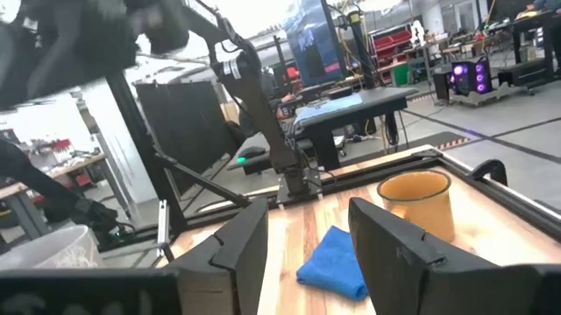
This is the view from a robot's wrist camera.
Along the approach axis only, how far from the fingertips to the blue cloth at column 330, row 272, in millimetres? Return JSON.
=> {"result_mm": 259}
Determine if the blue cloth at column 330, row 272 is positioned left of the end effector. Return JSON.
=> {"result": false}
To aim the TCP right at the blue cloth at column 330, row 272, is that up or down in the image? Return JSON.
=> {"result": "down"}
